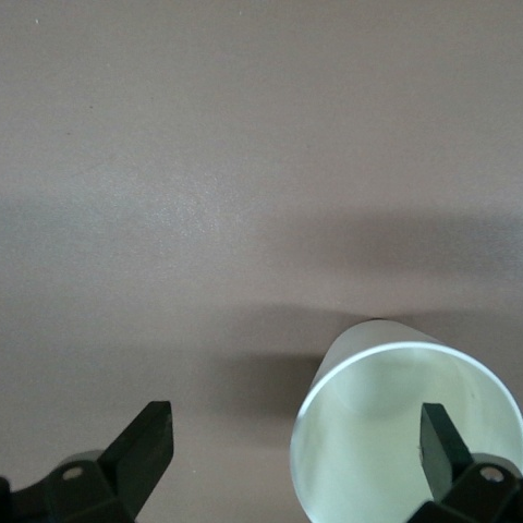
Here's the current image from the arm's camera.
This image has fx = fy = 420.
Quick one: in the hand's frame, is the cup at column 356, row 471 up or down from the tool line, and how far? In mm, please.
28 down
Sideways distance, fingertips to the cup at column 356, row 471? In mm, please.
25 right
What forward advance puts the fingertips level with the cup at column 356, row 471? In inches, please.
0.6
